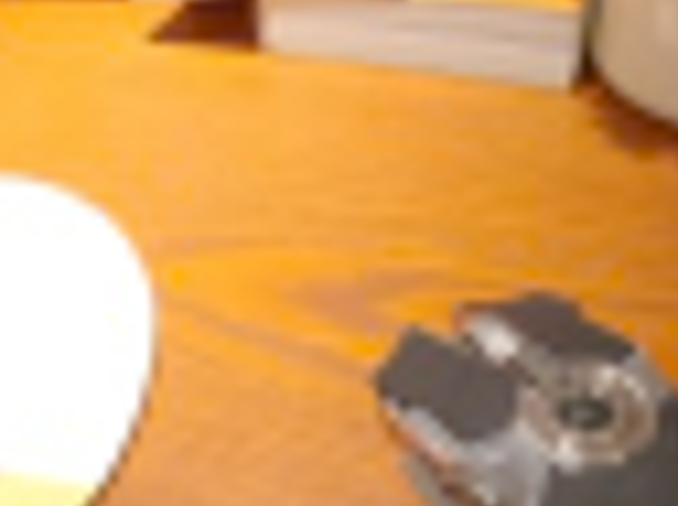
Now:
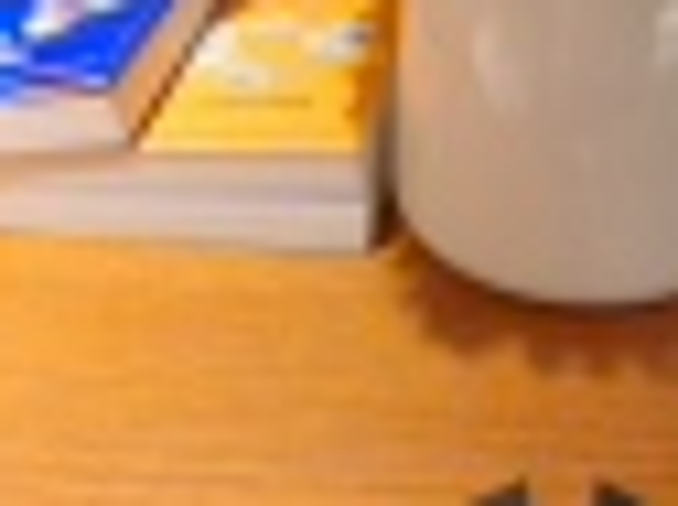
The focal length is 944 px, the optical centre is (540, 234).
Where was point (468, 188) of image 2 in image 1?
[650, 50]
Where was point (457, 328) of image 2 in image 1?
[631, 143]
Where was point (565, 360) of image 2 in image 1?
out of view
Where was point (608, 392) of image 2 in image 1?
out of view
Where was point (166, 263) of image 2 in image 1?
[412, 84]
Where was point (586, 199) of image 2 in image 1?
out of view
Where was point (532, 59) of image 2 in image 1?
out of view
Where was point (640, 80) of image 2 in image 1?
out of view
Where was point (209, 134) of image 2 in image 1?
out of view
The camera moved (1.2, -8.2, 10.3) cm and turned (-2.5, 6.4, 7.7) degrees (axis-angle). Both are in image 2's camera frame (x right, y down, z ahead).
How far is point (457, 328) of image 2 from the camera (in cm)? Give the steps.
Same point in image 1: (631, 143)
Lens distortion: small
Without the rotation = (631, 143) rotated by (2.5, -6.4, -7.7) degrees = (510, 97)
Parallax in y = 97 - 328 = -231 px
Pixels from centre = 97 - 234 = -137 px
Depth = (focal length × move down - pixels from centre × move ahead) / parallax = (944 × (-8.2) - (-137) × 10.3) / (-231) = (-7740.8 - (-1411.1)) / (-231) = -6329.7 / (-231) = 27.4 cm
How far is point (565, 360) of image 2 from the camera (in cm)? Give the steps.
Same point in image 1: out of view, so can't triangulate
Depth by eye ≈ 26.3 cm
